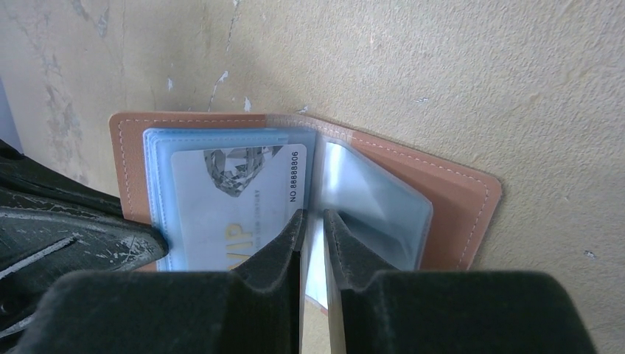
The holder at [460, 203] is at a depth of 117 mm.
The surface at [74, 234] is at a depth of 128 mm.
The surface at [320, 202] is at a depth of 152 mm.
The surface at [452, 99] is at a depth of 108 mm.
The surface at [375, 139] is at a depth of 129 mm.
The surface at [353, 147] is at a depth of 137 mm.
